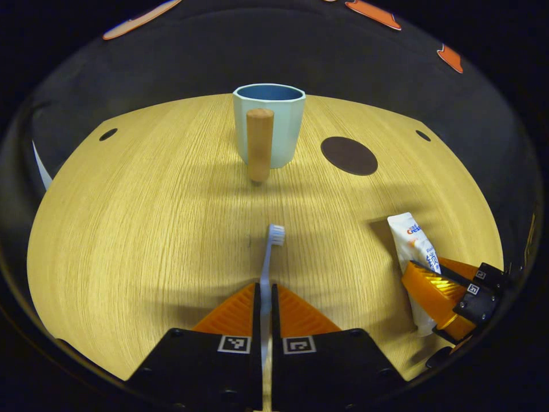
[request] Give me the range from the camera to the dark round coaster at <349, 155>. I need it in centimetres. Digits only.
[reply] 26.4
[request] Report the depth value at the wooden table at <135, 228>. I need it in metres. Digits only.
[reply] 0.175
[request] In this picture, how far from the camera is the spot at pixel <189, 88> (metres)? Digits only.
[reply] 0.357
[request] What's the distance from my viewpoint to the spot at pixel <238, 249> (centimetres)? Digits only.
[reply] 17.1
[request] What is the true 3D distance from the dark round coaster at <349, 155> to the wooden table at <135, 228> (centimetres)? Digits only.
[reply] 32.4
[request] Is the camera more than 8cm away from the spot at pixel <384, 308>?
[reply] Yes.
